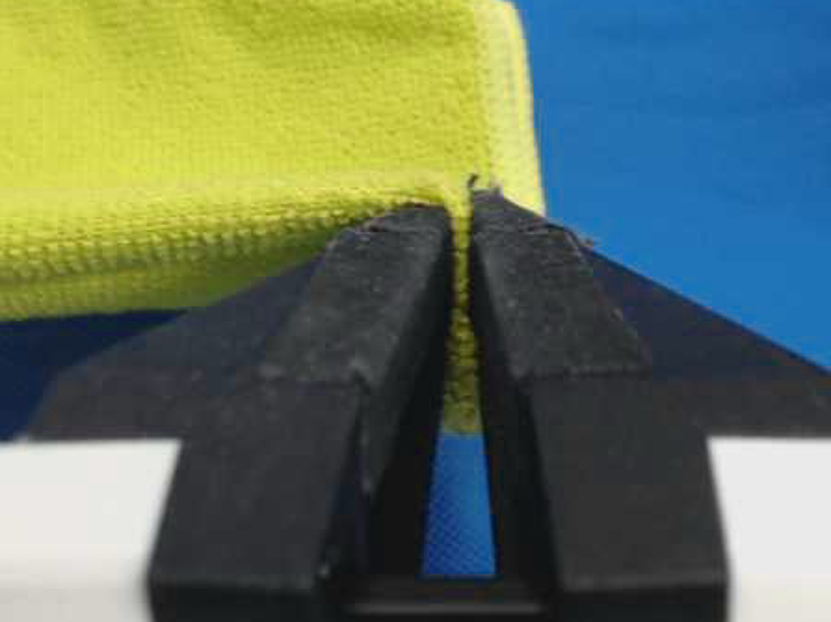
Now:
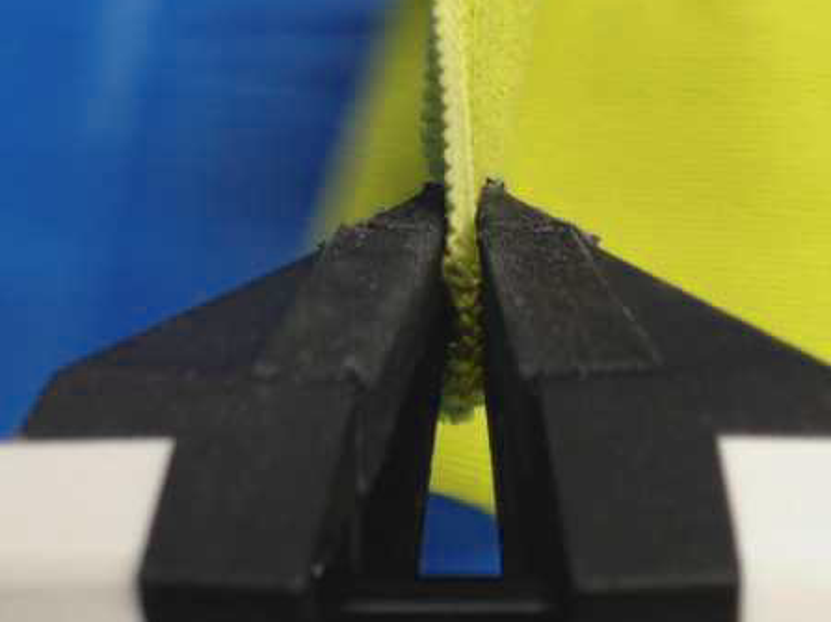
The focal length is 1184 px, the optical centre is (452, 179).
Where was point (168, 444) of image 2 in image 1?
on the gripper
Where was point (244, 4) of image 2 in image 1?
out of view
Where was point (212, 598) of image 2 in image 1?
on the gripper
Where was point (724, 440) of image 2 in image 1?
on the gripper
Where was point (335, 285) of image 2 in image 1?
on the gripper
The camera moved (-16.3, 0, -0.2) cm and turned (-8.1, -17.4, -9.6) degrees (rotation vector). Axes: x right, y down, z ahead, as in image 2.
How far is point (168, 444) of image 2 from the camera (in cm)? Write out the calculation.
In image 1: it moves with the camera, so can't triangulate
Depth ≈ 7.3 cm
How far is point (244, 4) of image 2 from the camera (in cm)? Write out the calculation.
In image 1: out of view, so can't triangulate
Depth ≈ 23.0 cm
